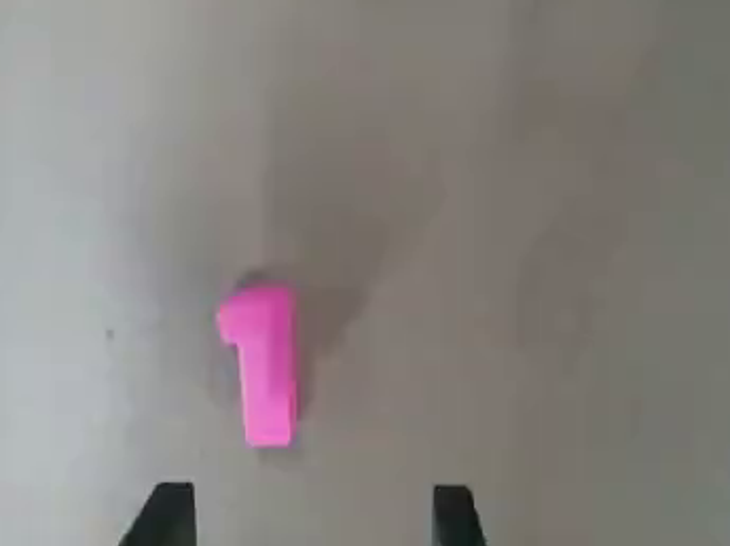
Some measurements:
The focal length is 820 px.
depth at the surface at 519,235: 193 mm
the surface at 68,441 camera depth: 211 mm
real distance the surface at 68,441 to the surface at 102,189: 67 mm
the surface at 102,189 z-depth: 194 mm
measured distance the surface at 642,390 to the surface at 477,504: 50 mm
